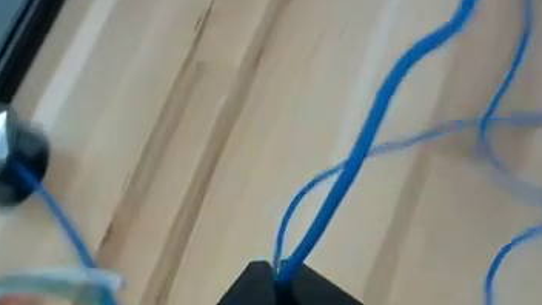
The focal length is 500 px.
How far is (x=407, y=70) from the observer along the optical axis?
12.20 inches

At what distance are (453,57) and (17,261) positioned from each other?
0.307 m

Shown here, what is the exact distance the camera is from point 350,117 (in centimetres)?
30.5

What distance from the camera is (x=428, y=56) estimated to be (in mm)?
310

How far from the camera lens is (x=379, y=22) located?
12.99 inches

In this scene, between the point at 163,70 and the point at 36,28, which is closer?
the point at 163,70

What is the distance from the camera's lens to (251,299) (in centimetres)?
8.2

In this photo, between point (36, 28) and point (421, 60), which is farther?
point (36, 28)

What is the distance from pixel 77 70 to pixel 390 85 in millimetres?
236

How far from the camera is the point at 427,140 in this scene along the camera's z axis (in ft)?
0.940

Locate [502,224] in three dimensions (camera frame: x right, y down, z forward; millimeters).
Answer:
(115, 36, 258)

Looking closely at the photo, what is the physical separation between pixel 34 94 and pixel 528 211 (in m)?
0.350

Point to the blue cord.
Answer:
[401, 70]

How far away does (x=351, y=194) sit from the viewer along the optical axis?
28.3 centimetres

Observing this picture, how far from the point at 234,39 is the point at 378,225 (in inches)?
6.55

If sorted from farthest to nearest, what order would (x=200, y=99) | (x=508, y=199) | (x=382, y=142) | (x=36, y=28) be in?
(x=36, y=28) > (x=200, y=99) > (x=382, y=142) > (x=508, y=199)

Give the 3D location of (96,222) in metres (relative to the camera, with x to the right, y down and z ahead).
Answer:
(-0.117, 0.046, 0.320)

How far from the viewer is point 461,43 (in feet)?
1.011
